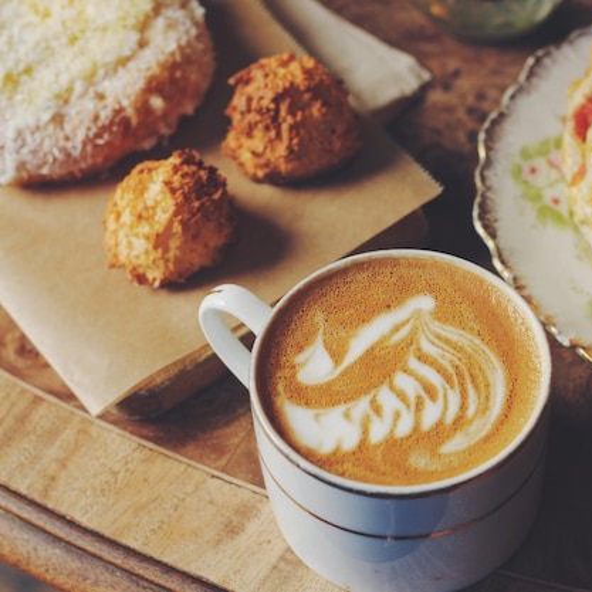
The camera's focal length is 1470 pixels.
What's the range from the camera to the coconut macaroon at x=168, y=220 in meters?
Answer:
about 0.446m
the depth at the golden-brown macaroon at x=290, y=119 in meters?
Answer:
about 0.471m
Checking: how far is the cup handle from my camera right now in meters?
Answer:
about 0.399m
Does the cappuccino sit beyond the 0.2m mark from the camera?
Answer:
yes
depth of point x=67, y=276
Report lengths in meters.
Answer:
about 0.459m
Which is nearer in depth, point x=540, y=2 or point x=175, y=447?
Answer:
point x=175, y=447
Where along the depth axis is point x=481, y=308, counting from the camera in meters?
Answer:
about 0.393m
